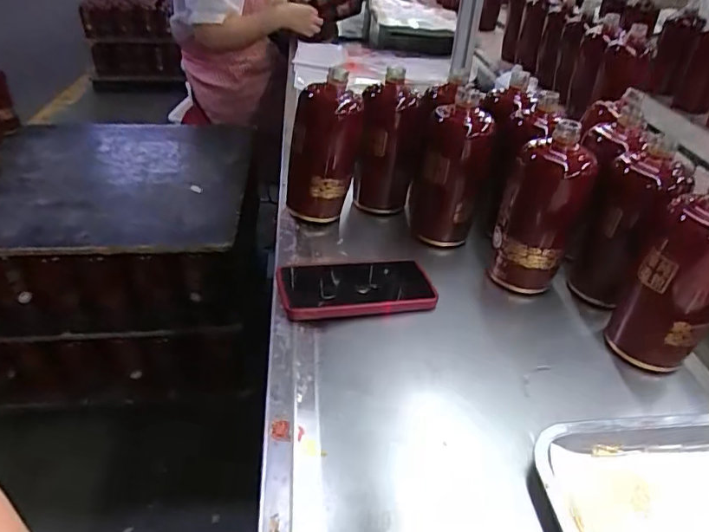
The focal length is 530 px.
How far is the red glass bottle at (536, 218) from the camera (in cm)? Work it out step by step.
Endpoints: (575, 120), (508, 290)
True size ≈ 20.5 cm
Size in pixels = √((575 - 508)² + (290 - 120)²) = 183 px
Depth = focal length × true size / size in pixels = 530 × 20.5 / 183 = 59.4 cm
